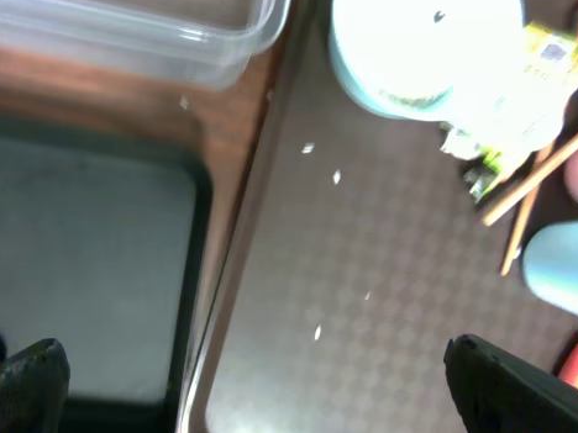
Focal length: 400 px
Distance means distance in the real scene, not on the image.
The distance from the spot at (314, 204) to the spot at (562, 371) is 9.0 inches.
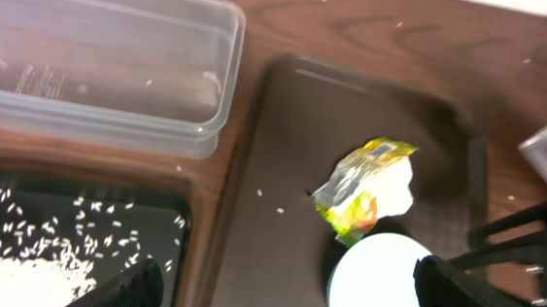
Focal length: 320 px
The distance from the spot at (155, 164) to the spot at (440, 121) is 13.9 inches.
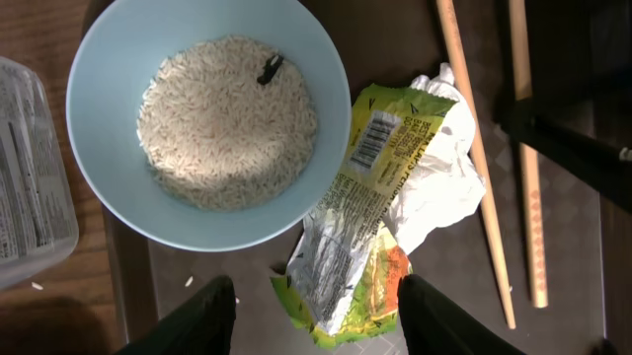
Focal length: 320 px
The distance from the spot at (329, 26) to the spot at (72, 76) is 5.1 inches.
